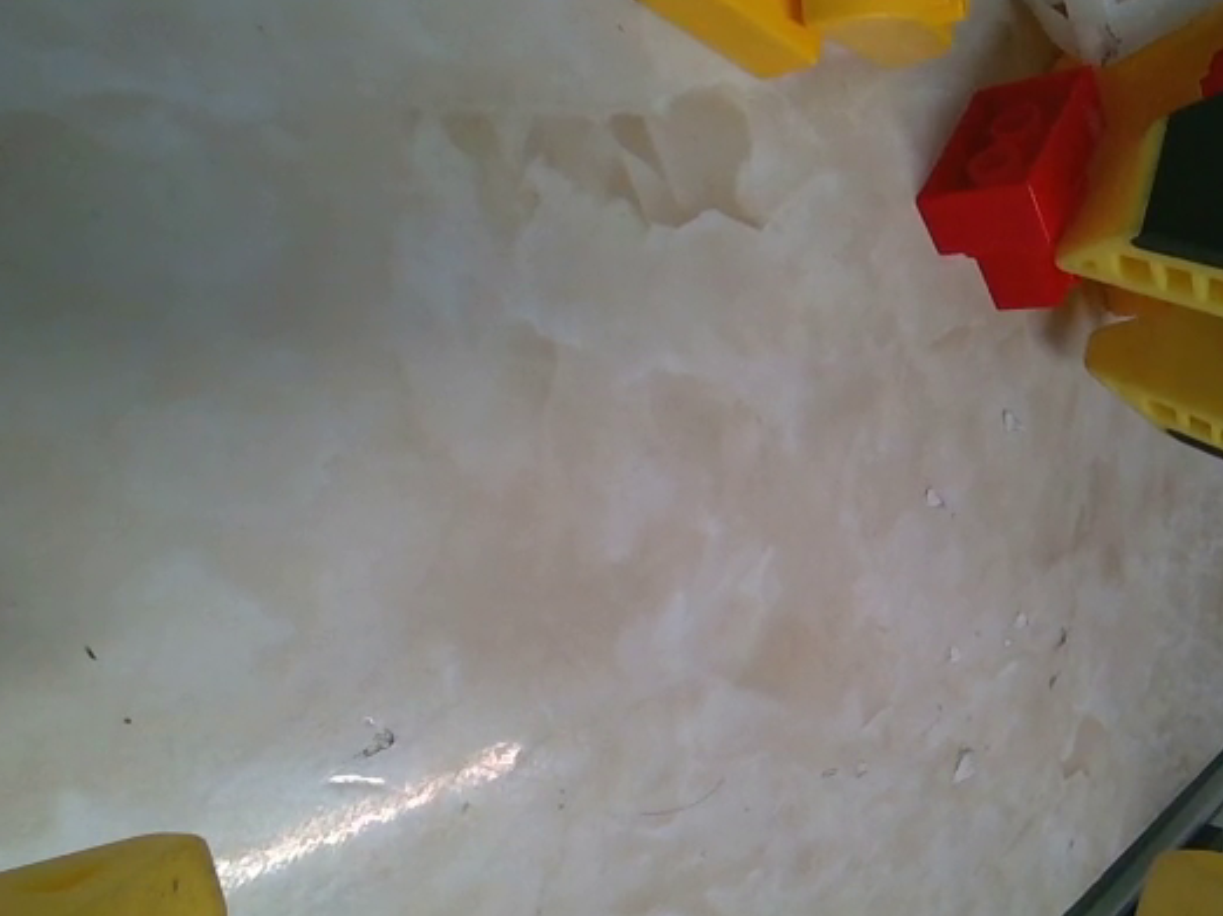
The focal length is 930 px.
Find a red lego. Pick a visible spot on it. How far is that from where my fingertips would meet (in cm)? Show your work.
Where the fingertips would meet: pixel (681, 890), depth ≈ 9.4 cm
Red lego: pixel (999, 200), depth ≈ 23.5 cm
Forward = object depth - fingertip depth = 23.5 - 9.4 = 14.1 cm
Right of the fingertips ≈ 8.3 cm
Down from the fingertips ≈ -12.5 cm
Straight-line distance = sqrt(forward^2 + right^2 + down^2) = sqrt(14.1^2 + 8.3^2 + (-12.5)^2) = 20.6 cm
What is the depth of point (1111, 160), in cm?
24.1
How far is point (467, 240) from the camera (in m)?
0.15
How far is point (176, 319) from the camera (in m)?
0.12
